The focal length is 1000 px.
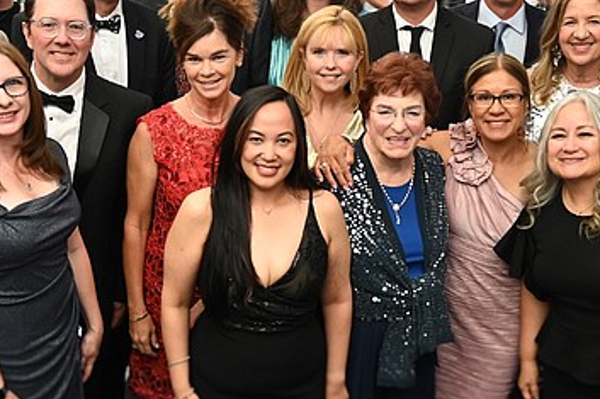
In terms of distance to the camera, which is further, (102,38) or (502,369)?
(102,38)

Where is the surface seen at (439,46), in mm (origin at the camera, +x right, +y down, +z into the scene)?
(532, -585, 3829)

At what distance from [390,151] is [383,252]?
0.96ft

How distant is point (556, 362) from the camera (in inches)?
117

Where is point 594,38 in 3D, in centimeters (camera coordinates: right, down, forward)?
(99, -54, 339)

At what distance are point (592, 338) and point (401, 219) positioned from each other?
2.09 ft

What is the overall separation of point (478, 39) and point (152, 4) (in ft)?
5.00

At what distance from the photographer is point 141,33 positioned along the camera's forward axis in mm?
3812

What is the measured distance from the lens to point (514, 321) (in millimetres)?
3126

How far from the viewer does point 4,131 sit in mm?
2632

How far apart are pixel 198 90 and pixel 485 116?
88 centimetres

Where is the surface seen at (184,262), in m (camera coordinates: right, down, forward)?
(-0.32, 0.17, 2.80)

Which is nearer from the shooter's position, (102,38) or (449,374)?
(449,374)

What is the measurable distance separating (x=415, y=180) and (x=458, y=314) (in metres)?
0.47

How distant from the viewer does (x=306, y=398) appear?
9.65ft

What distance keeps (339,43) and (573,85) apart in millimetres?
881

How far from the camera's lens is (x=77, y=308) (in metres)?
2.97

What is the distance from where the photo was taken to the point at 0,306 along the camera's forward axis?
8.80 ft

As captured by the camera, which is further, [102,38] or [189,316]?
[102,38]

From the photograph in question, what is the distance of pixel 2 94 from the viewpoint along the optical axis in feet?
8.59

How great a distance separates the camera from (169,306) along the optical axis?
9.45ft
